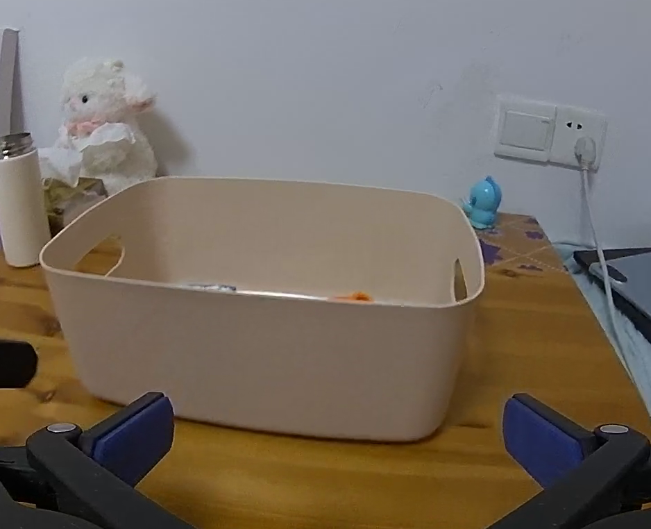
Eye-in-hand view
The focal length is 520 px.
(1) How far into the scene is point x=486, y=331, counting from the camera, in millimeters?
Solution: Point x=486, y=331 lies at roughly 461 mm from the camera.
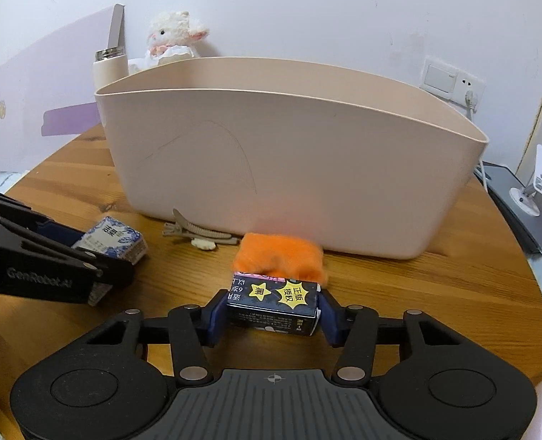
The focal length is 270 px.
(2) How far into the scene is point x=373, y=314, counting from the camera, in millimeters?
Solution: Point x=373, y=314 lies at roughly 88 mm from the camera.
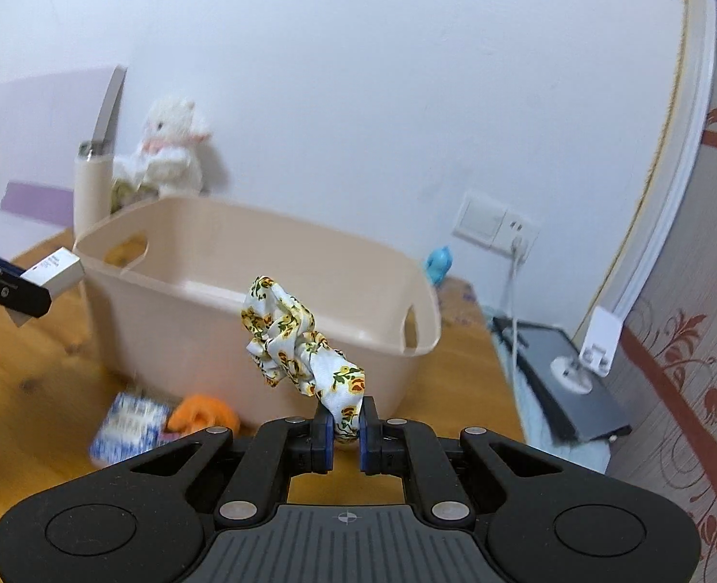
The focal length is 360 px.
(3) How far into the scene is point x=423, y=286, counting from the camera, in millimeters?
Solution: Point x=423, y=286 lies at roughly 337 mm from the camera.
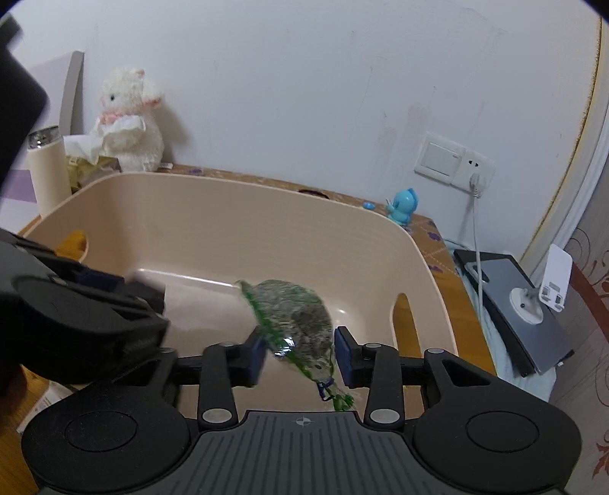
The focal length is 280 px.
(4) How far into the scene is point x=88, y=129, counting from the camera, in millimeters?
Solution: Point x=88, y=129 lies at roughly 484 mm from the camera.
